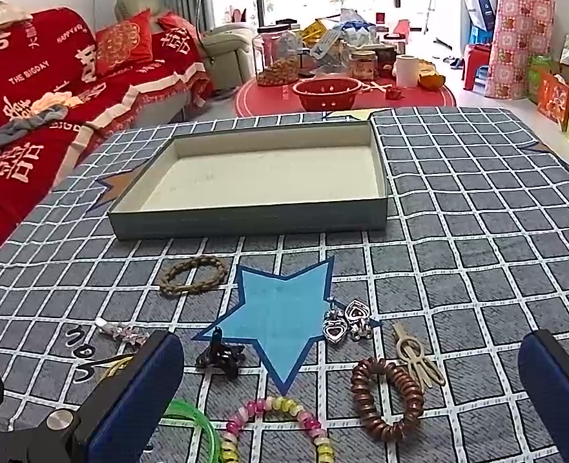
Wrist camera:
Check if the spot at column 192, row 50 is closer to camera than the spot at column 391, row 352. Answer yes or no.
No.
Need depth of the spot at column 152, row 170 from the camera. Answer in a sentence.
From the look of it, the spot at column 152, row 170 is 0.503 m from the camera.
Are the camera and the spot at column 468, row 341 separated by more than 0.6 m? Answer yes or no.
No.
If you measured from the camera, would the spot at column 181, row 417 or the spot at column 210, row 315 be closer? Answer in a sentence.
Comparing the spot at column 181, row 417 and the spot at column 210, row 315, the smaller distance from the camera belongs to the spot at column 181, row 417.
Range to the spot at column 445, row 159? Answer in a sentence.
The camera depth at the spot at column 445, row 159 is 0.478 m.
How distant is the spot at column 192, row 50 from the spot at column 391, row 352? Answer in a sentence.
From the spot at column 391, row 352 to the spot at column 192, row 50 it is 2.437 m.
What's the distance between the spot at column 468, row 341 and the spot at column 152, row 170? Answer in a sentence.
Going straight from the spot at column 468, row 341 to the spot at column 152, row 170 covers 0.426 m.
